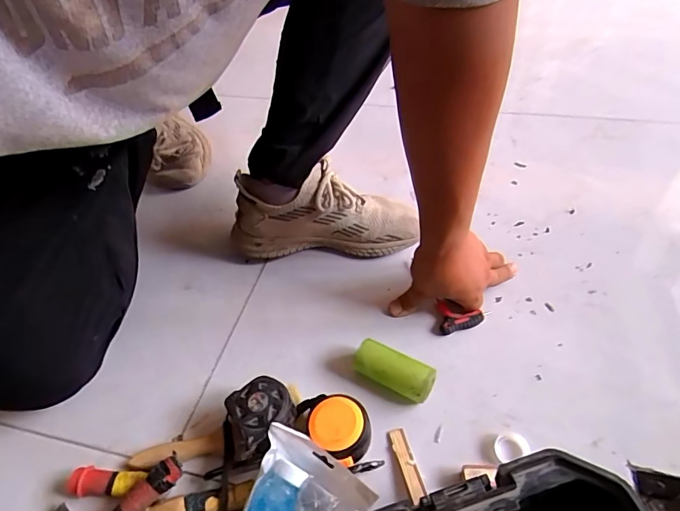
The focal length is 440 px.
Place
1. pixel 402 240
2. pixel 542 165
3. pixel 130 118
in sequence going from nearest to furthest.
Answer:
pixel 130 118 < pixel 402 240 < pixel 542 165

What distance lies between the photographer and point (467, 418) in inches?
18.99

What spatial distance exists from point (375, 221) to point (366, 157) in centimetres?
31.8

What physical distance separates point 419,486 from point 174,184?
2.122ft

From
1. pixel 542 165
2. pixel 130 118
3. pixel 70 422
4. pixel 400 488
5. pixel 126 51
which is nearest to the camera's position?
pixel 126 51

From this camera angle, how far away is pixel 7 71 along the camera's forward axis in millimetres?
222

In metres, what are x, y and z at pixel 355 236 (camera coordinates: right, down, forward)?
(0.023, -0.028, 0.634)

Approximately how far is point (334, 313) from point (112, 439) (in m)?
0.297

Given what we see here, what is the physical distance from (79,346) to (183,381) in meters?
0.124

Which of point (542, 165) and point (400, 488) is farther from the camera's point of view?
point (542, 165)

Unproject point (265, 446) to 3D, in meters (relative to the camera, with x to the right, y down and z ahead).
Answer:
(-0.073, 0.187, 0.432)

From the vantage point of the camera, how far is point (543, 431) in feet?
1.537

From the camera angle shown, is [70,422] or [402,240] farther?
[402,240]

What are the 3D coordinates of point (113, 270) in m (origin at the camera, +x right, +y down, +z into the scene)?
(-0.262, 0.017, 0.510)

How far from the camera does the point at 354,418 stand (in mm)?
447

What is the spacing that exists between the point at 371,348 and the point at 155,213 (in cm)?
52.3

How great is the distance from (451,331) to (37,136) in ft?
1.507

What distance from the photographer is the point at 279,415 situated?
0.439 m

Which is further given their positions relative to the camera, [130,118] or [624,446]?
[624,446]

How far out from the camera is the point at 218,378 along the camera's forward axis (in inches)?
21.10

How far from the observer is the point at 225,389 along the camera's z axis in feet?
1.721

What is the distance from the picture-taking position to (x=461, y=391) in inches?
19.90

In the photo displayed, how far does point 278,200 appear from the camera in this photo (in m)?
0.615
